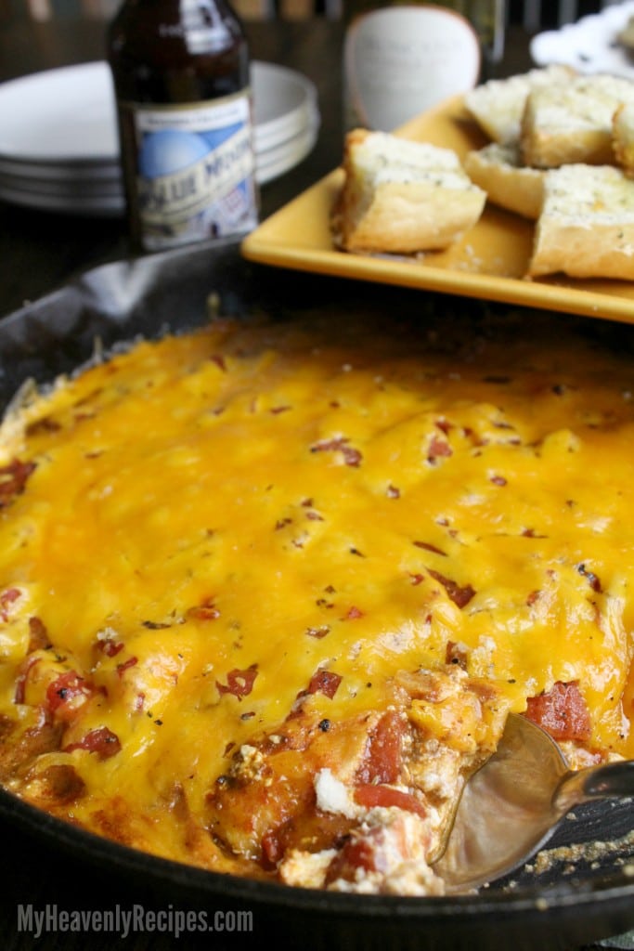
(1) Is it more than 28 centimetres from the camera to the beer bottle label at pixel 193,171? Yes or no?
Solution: yes
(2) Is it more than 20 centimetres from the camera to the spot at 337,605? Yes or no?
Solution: yes
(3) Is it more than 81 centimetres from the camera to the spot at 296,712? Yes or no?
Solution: no
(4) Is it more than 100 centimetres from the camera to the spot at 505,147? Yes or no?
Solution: no
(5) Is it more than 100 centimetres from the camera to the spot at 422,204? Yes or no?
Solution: no
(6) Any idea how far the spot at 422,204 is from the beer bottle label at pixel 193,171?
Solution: approximately 13.3 centimetres
